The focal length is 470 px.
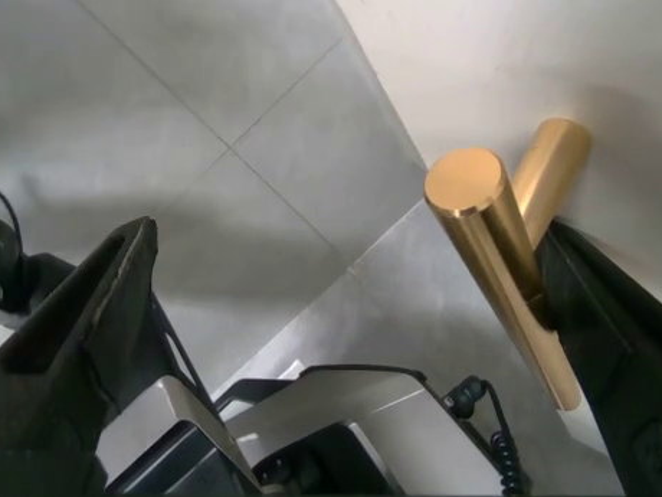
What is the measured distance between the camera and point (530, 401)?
2.366 ft

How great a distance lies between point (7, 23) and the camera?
484 mm

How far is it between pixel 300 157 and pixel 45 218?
0.369 meters

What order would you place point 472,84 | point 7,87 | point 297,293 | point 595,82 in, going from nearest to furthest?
point 595,82, point 472,84, point 7,87, point 297,293

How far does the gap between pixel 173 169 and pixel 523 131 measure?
47.4 centimetres

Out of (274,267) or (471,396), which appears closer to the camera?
(471,396)

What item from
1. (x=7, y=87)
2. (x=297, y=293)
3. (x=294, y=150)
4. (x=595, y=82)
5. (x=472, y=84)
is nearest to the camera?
(x=595, y=82)

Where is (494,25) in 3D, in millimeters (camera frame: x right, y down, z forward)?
(98, -135, 288)

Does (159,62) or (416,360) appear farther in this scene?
(416,360)

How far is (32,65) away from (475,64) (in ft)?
1.586

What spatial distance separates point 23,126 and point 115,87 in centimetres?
11.9

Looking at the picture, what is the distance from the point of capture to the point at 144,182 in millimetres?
648

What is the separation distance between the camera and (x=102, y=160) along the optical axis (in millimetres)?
608

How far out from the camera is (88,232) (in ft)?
2.156

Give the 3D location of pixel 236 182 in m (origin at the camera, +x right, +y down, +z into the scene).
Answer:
(-0.143, -0.100, 0.705)

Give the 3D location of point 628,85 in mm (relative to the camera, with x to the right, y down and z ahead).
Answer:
(140, -77, 229)

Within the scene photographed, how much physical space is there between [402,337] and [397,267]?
13.7 cm

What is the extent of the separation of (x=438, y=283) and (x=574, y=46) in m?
0.641

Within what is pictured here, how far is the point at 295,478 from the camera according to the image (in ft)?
2.189

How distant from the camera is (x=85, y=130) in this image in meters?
0.581

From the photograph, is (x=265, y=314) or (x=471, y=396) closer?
(x=471, y=396)

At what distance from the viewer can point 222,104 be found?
63.3 centimetres

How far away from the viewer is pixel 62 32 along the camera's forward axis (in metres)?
0.509
